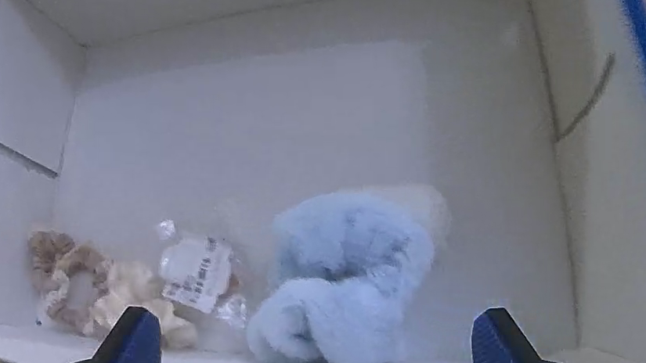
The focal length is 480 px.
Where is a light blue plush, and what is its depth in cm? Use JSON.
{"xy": [355, 255], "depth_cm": 19.3}
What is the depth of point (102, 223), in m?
0.28
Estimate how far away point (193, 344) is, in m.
0.23
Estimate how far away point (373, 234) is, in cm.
19.3
